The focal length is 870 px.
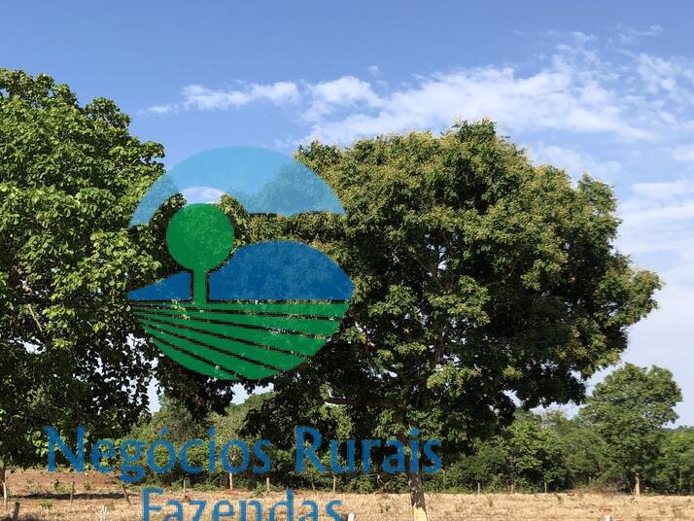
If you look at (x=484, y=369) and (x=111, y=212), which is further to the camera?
(x=484, y=369)

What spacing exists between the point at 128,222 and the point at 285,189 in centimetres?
726

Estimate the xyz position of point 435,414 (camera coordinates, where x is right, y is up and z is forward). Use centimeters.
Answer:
(255, -447, 2517)

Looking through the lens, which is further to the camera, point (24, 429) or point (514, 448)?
point (514, 448)

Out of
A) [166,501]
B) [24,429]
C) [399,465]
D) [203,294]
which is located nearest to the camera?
[24,429]

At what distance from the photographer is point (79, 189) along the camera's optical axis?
68.8 feet

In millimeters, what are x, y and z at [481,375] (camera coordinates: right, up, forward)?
(3984, -3469, 26264)

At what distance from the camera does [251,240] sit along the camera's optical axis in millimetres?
25552

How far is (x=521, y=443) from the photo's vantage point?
79.9 m

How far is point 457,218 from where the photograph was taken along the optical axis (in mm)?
25184

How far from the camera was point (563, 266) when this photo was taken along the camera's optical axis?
1052 inches

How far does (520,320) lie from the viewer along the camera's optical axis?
26.7 m

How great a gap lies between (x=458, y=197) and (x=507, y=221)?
79.9 inches

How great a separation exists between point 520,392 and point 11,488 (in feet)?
160

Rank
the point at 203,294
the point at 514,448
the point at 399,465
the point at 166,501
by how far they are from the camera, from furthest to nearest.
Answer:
the point at 514,448 > the point at 166,501 > the point at 399,465 > the point at 203,294

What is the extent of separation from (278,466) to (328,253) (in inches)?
326

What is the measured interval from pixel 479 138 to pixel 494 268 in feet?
13.0

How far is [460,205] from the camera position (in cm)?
2629

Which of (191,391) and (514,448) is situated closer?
(191,391)

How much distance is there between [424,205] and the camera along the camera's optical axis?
25.6m

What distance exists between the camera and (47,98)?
23547 millimetres

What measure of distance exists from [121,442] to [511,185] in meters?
17.0

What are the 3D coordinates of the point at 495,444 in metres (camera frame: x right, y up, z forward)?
(13.36, -16.78, 79.36)
